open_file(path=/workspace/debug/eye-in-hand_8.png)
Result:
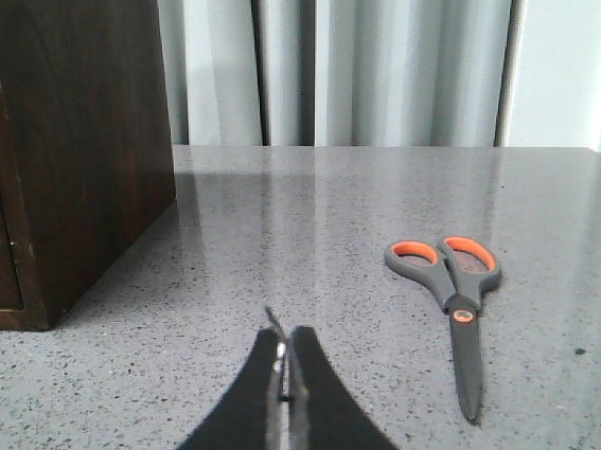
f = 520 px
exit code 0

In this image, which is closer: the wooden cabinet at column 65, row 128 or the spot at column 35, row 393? The spot at column 35, row 393
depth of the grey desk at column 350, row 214 Roughly 48.7 cm
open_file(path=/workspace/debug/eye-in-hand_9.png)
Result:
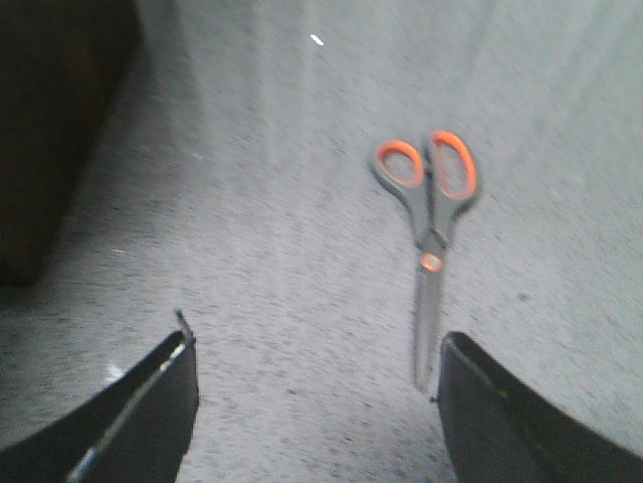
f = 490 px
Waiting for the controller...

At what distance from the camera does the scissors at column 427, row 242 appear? Roughly 32.8 cm
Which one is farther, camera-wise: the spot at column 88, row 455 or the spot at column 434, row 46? The spot at column 434, row 46
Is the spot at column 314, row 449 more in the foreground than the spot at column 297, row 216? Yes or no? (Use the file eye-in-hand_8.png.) Yes
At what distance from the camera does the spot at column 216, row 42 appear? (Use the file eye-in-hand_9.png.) Roughly 44.1 cm
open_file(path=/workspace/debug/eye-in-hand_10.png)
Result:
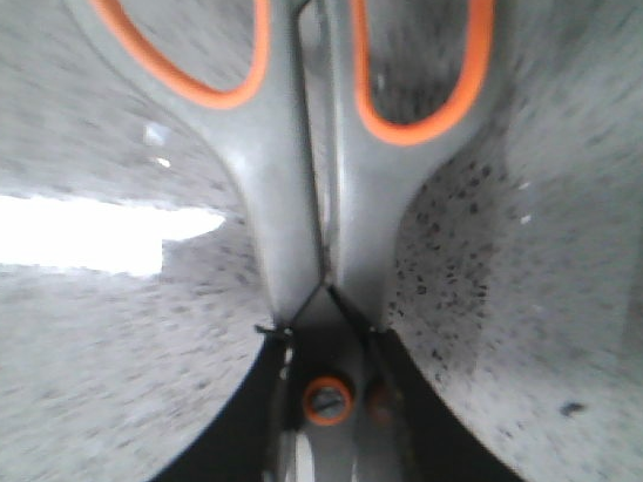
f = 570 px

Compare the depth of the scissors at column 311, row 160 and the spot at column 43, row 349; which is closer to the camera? The scissors at column 311, row 160
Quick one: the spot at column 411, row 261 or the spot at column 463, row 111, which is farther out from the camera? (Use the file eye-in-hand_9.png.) The spot at column 463, row 111
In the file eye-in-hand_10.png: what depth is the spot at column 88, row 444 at Roughly 18.2 cm
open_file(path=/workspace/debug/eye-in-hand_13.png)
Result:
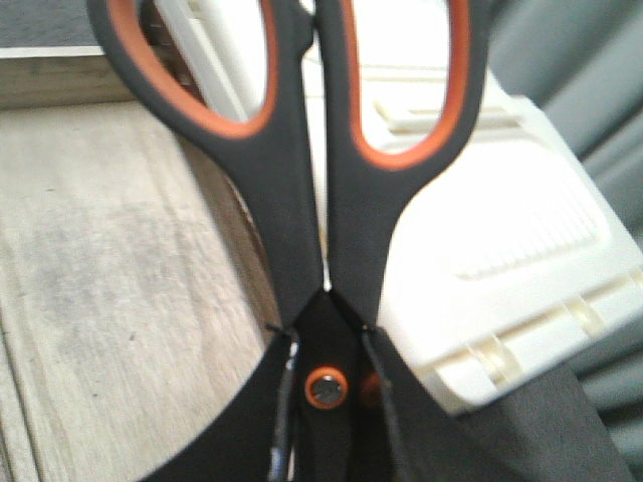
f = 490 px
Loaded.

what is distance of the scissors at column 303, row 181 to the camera Roughly 9.5 cm
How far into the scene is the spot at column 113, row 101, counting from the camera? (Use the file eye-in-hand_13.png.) Roughly 39.8 cm
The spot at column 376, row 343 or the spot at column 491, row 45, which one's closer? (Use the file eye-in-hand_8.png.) The spot at column 376, row 343
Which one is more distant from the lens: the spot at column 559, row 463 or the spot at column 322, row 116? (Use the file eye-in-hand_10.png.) The spot at column 559, row 463
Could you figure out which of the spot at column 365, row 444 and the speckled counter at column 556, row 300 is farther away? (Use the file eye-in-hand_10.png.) The speckled counter at column 556, row 300
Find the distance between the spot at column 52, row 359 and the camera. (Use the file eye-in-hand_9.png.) Roughly 27.8 cm
